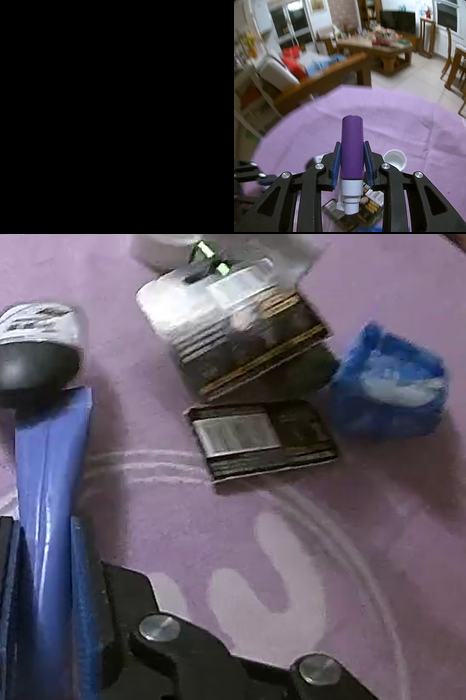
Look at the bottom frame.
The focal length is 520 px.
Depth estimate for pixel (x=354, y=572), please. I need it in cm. 16.8 cm.
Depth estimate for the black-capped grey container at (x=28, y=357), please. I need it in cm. 14.3 cm.
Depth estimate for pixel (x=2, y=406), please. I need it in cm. 14.4 cm.
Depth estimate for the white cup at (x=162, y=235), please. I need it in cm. 21.0 cm.
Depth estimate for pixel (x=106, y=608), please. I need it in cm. 8.7 cm.
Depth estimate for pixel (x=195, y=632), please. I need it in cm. 8.4 cm.
